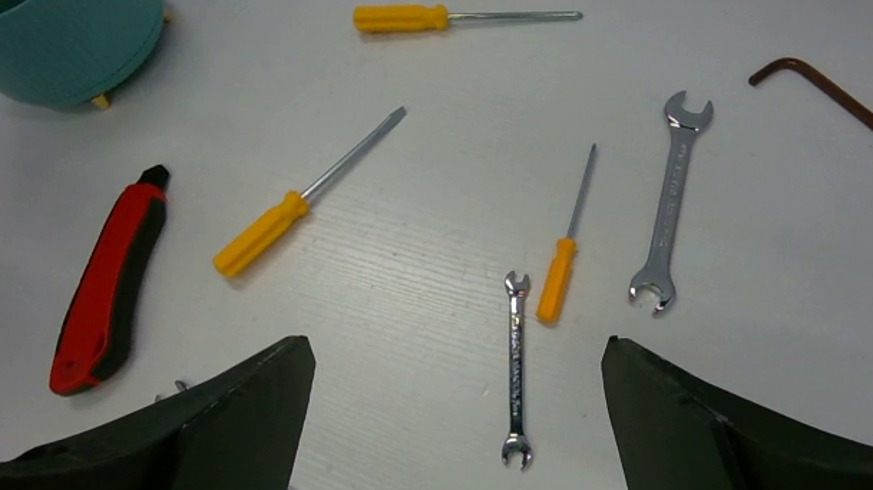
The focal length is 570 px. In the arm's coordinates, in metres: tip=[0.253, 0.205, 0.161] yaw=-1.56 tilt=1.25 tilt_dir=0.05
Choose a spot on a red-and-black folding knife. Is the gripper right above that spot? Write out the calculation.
Red-and-black folding knife: at (103, 288)
Spot straight below the gripper: (499, 429)
Gap right in the picture ≈ -0.235 m
Gap up in the picture ≈ 0.084 m
Picture right, in the arm's axes = (cos(yaw), sin(yaw)) = (cos(-1.56), sin(-1.56)) = (0.011, -1.000)
Picture up, in the arm's axes = (-sin(yaw), cos(yaw)) = (1.000, 0.011)
Move = gap right × picture right + gap up × picture up = -0.235 × (0.011, -1.000) + 0.084 × (1.000, 0.011) = (0.081, 0.236) m
Target = tip + move = (0.253, 0.205) + (0.081, 0.236) = (0.334, 0.441) m
Distance to move = √(0.081² + 0.236²) = 0.250 m
Lined up (within 0.02 m)? 0.250 ≥ 0.02, so no
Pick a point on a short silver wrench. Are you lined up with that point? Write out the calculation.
Short silver wrench: at (518, 366)
Spot straight below the gripper: (499, 429)
Gap right in the picture ≈ 0.011 m
Gap up in the picture ≈ 0.033 m
Picture right, in the arm's axes = (cos(yaw), sin(yaw)) = (cos(-1.56), sin(-1.56)) = (0.011, -1.000)
Picture up, in the arm's axes = (-sin(yaw), cos(yaw)) = (1.000, 0.011)
Move = gap right × picture right + gap up × picture up = 0.011 × (0.011, -1.000) + 0.033 × (1.000, 0.011) = (0.033, -0.011) m
Target = tip + move = (0.253, 0.205) + (0.033, -0.011) = (0.286, 0.194) m
Distance to move = √(0.033² + (-0.011)²) = 0.035 m
Lined up (within 0.02 m)? 0.035 ≥ 0.02, so no
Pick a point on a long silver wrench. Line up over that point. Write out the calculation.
Long silver wrench: at (670, 202)
Spot straight below the gripper: (499, 429)
Gap right in the picture ≈ 0.105 m
Gap up in the picture ≈ 0.125 m
Picture right, in the arm's axes = (cos(yaw), sin(yaw)) = (cos(-1.56), sin(-1.56)) = (0.011, -1.000)
Picture up, in the arm's axes = (-sin(yaw), cos(yaw)) = (1.000, 0.011)
Move = gap right × picture right + gap up × picture up = 0.105 × (0.011, -1.000) + 0.125 × (1.000, 0.011) = (0.126, -0.104) m
Target = tip + move = (0.253, 0.205) + (0.126, -0.104) = (0.379, 0.101) m
Distance to move = √(0.126² + (-0.104)²) = 0.163 m
Lined up before the move (within 0.02 m)? 0.163 ≥ 0.02, so no
